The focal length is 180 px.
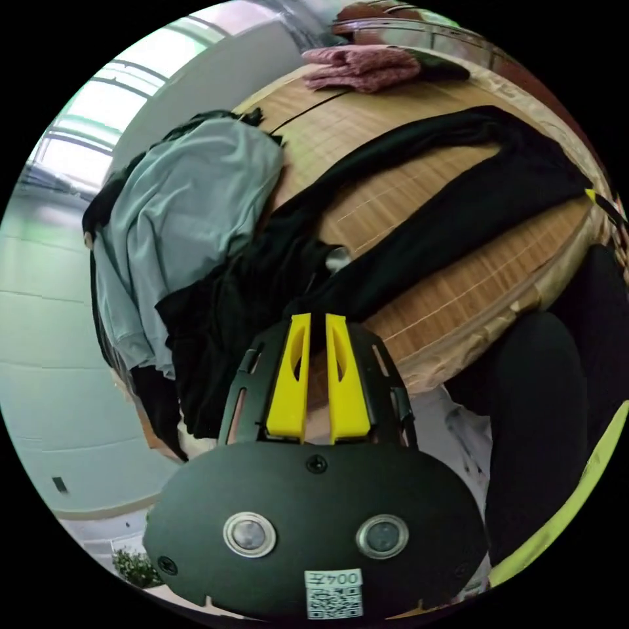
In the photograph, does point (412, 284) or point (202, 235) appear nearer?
point (412, 284)

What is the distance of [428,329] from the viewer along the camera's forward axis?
0.218 metres

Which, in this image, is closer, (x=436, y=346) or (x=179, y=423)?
(x=436, y=346)

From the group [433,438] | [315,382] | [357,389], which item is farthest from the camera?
[433,438]

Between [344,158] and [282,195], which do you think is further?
[282,195]

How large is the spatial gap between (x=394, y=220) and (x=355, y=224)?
65 millimetres

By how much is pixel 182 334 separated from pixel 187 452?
462 millimetres

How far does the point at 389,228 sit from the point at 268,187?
28.9cm

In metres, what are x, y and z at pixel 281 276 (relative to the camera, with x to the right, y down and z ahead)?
(-0.054, -0.068, 0.281)

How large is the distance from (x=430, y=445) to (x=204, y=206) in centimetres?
117.5

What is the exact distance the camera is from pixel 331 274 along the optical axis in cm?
25.9

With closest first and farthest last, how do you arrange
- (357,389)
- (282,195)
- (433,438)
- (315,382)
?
(357,389)
(315,382)
(282,195)
(433,438)

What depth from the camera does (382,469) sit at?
43 mm

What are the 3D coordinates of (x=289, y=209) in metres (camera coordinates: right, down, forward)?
(-0.049, -0.198, 0.297)

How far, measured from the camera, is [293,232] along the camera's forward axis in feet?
0.931

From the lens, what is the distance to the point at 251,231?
342mm

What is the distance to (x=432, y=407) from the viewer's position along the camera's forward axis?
65.8cm

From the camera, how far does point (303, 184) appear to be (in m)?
0.340

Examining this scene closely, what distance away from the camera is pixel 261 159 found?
327 millimetres

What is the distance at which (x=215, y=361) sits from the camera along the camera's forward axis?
0.280m

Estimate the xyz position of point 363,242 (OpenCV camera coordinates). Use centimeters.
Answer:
(7.5, -12.3, 27.1)

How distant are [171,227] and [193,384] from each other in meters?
0.343

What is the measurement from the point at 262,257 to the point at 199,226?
19.8cm
